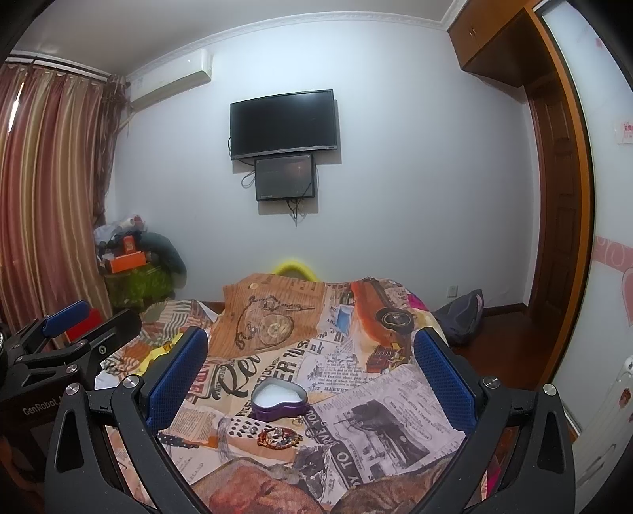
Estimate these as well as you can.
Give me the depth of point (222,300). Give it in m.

~1.86 metres

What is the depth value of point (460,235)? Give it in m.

~1.53 metres

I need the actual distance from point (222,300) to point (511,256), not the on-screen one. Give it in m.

~2.42 metres

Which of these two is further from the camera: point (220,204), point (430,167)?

point (220,204)

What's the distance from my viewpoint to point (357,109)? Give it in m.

~1.41 metres

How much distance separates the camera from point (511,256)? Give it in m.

~1.50 metres

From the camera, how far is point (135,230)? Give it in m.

~1.45 metres

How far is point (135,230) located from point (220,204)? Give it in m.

~0.69 metres

